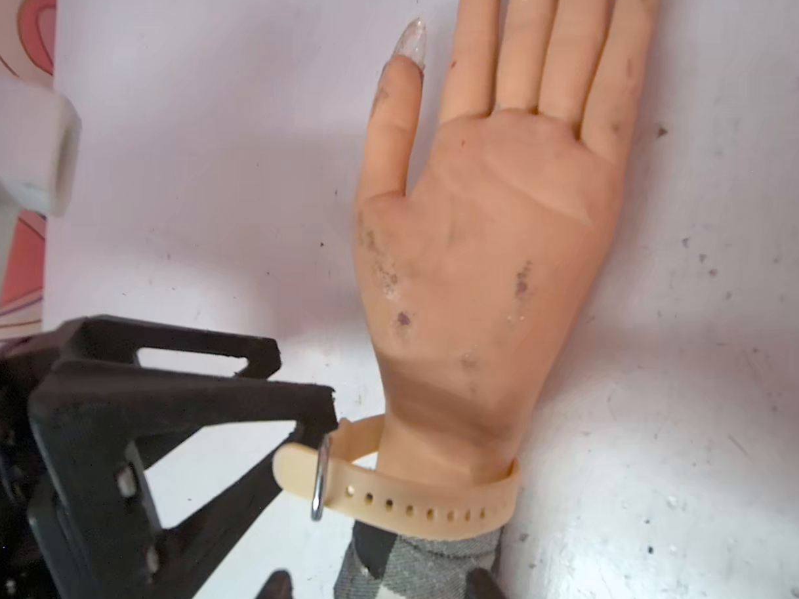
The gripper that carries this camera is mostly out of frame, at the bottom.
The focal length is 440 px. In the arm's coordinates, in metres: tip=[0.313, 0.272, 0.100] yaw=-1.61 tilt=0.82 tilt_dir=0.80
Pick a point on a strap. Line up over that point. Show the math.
Strap: at (435, 512)
Going straight down, the gripper lands at: (485, 533)
Offset right in the image ≈ -0.008 m
Offset up in the image ≈ 0.008 m
Image right, in the arm's axes = (cos(yaw), sin(yaw)) = (cos(-1.61), sin(-1.61)) = (-0.039, -0.999)
Image up, in the arm's axes = (-sin(yaw), cos(yaw)) = (0.999, -0.039)
Move = offset right × image right + offset up × image up = -0.008 × (-0.039, -0.999) + 0.008 × (0.999, -0.039) = (0.008, 0.008) m
Goal = tip + move = (0.313, 0.272) + (0.008, 0.008) = (0.321, 0.280) m
Length of the move = √(0.008² + 0.008²) = 0.011 m
Already lined up (within 0.02 m)? 0.011 < 0.02, so yes
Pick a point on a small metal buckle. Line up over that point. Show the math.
Small metal buckle: at (325, 446)
Going straight down, the gripper lands at: (485, 533)
Offset right in the image ≈ -0.031 m
Offset up in the image ≈ 0.025 m
Image right, in the arm's axes = (cos(yaw), sin(yaw)) = (cos(-1.61), sin(-1.61)) = (-0.039, -0.999)
Image up, in the arm's axes = (-sin(yaw), cos(yaw)) = (0.999, -0.039)
Move = offset right × image right + offset up × image up = -0.031 × (-0.039, -0.999) + 0.025 × (0.999, -0.039) = (0.026, 0.030) m
Goal = tip + move = (0.313, 0.272) + (0.026, 0.030) = (0.339, 0.302) m
Length of the move = √(0.026² + 0.030²) = 0.040 m
Already lined up (within 0.02 m)? 0.040 ≥ 0.02, so no
